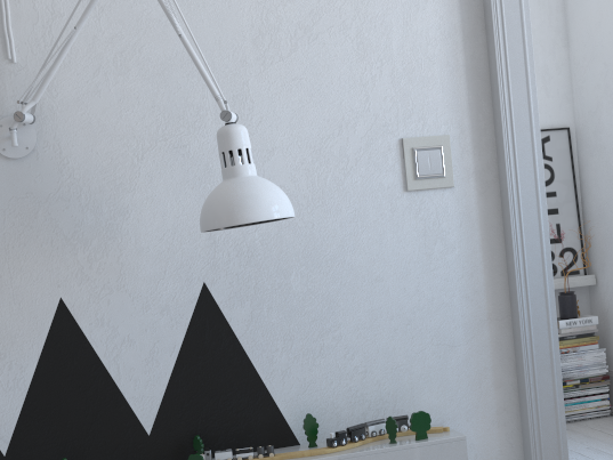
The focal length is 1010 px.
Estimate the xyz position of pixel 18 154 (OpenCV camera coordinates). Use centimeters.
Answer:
(-63, -16, 229)

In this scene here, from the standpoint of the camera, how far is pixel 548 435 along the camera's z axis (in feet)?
8.14

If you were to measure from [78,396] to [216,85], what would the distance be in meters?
0.77

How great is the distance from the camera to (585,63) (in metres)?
5.45

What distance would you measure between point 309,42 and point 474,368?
89 centimetres

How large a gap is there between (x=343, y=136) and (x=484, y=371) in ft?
2.24

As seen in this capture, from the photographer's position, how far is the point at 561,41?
563cm

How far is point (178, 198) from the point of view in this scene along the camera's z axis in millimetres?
2364

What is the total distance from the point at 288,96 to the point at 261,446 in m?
0.82

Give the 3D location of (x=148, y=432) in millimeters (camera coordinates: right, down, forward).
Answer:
(-362, 465, 2335)

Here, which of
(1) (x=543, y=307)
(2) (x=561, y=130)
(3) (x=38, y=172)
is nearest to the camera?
(3) (x=38, y=172)

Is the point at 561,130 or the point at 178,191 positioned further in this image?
the point at 561,130

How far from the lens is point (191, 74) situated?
2.38 meters

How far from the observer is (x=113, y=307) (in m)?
2.33

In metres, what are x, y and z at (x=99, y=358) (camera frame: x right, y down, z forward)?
(-0.47, 0.29, 2.32)

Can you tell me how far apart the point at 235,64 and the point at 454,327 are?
82cm

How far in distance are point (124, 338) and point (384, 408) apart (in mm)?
641

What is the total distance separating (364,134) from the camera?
246cm

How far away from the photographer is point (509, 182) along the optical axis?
8.12ft

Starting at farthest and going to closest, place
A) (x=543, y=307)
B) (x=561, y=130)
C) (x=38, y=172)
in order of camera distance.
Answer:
(x=561, y=130) → (x=543, y=307) → (x=38, y=172)

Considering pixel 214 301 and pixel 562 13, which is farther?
pixel 562 13

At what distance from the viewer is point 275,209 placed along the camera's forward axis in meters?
2.08
